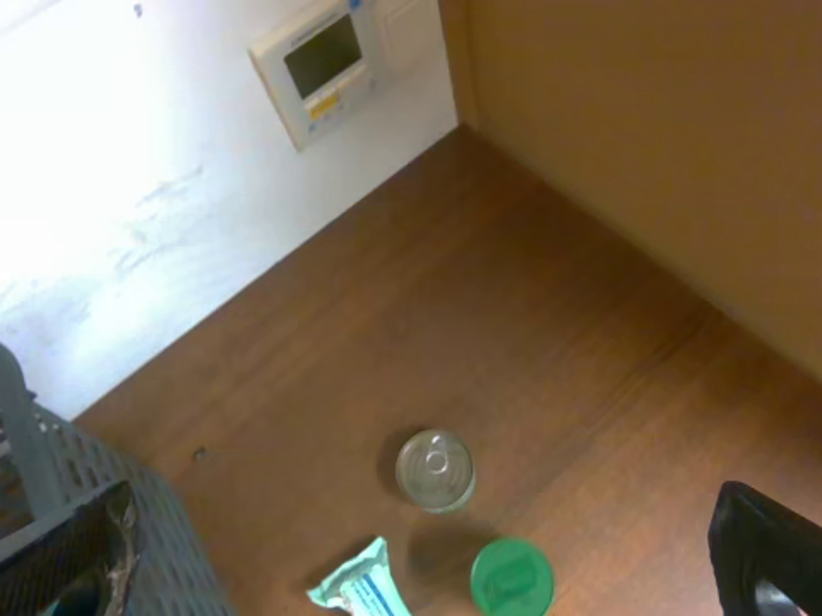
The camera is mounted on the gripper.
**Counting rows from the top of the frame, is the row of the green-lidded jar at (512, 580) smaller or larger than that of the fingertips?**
The row number is larger for the green-lidded jar at (512, 580).

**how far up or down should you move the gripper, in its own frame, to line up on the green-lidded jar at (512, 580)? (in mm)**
It's 304 mm down.

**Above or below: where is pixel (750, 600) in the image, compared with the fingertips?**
In the image, pixel (750, 600) is below the fingertips.

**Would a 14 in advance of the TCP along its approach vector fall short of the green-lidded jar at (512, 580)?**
no

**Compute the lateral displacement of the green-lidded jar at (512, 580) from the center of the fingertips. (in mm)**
63 mm right or so.

